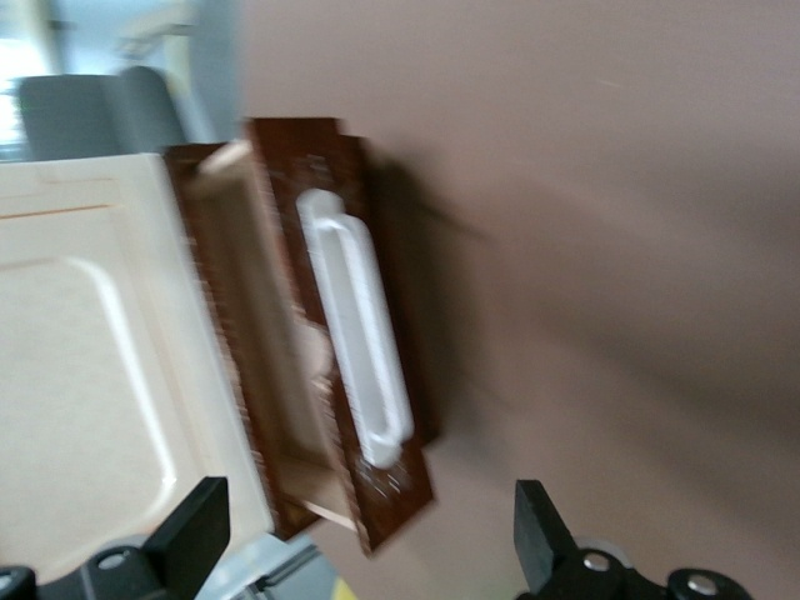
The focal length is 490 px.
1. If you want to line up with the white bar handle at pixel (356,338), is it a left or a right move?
left
